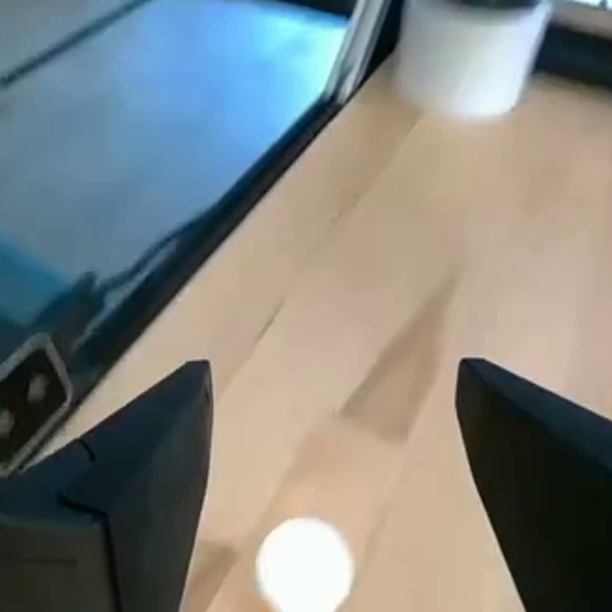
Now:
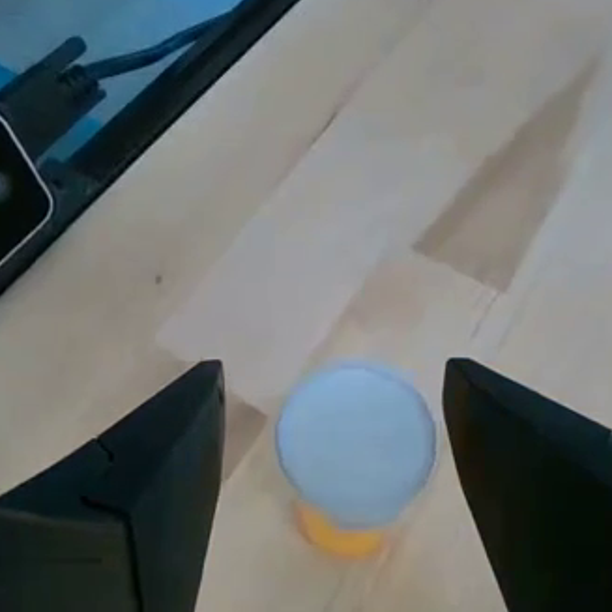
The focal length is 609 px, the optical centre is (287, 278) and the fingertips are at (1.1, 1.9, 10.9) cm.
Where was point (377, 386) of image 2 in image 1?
[316, 531]
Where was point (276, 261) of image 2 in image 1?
[236, 432]
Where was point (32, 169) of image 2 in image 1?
[60, 376]
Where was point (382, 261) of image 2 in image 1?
[313, 430]
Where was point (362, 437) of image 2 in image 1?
[308, 569]
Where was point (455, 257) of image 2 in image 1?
[366, 423]
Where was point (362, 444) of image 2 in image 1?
[308, 574]
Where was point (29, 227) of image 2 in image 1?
[52, 413]
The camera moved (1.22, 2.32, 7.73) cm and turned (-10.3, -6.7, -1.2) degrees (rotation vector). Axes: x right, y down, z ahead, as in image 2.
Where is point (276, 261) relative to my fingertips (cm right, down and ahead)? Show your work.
Match in image 1: (236, 432)
Lens distortion: small
Corrected for the turn = (236, 432) rotated by (10.3, 6.7, 1.2) degrees = (306, 319)
Disparity in y = 319 − 261 = 58 px
Pixels from centre = 319 − 278 = 41 px
Depth = (focal length × move down − pixels from centre × move ahead) / disparity = (609 × 2.32 − 41 × 7.73) / 58 = (1412.88 − 316.93) / 58 = 1095.95 / 58 = 18.9 cm
Right of the camera = (x − centre x) × depth / focal length = (276 − 287) × 18.9 / 609 = -0.3 cm
Down from the camera = (y − centre y) × depth / focal length = (261 − 278) × 18.9 / 609 = -0.5 cm
Offset = (right, down, depth) − fingertips = (-0.3, -0.5, 18.9) − (1.1, 1.9, 10.9) = (-1.4, -2.4, 8.0) cm
Would the fingertips close on that exact spot? no
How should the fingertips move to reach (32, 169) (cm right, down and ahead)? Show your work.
Match in image 1: (60, 376)
Lens distortion: small
Corrected for the turn = (60, 376) rotated by (10.3, 6.7, 1.2) degrees = (140, 260)
Disparity in x = 140 − 32 = 108 px
Pixels from centre = 140 − 287 = -147 px
Depth = (focal length × move right − pixels from centre × move ahead) / disparity = (609 × 1.22 − (-147) × 7.73) / 108 = (742.98 − (-1136.31)) / 108 = 1879.29 / 108 = 17.4 cm
Right of the camera = (x − centre x) × depth / focal length = (32 − 287) × 17.4 / 609 = -7.3 cm
Down from the camera = (y − centre y) × depth / focal length = (169 − 278) × 17.4 / 609 = -3.1 cm
Offset = (right, down, depth) − fingertips = (-7.3, -3.1, 17.4) − (1.1, 1.9, 10.9) = (-8.4, -5.0, 6.5) cm
Would the fingertips close on that exact spot? no
